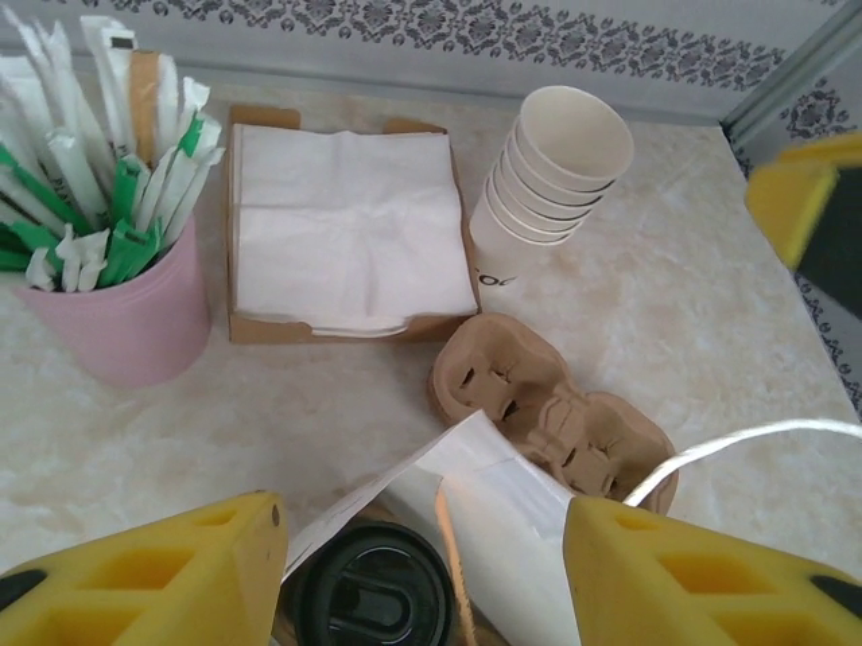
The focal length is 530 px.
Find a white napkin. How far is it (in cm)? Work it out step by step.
Pixel: (352, 248)
Edges: (239, 230), (459, 230)
Apparent span = 459 - 239 = 220 px
Real span ≈ 19.3 cm
Distance from the camera = focal length · real span / apparent span = 530 · 19.3 / 220 = 46.5 cm
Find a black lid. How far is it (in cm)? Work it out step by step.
Pixel: (375, 588)
Edges: (298, 584), (450, 584)
Apparent span = 450 - 298 = 152 px
Real span ≈ 8.3 cm
Distance from the camera = focal length · real span / apparent span = 530 · 8.3 / 152 = 28.9 cm
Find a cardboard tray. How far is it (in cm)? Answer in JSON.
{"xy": [426, 329], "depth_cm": 45.7}
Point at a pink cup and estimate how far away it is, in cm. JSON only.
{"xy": [136, 333], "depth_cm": 32.8}
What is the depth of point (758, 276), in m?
0.657
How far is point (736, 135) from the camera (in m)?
0.795
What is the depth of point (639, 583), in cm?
6.4
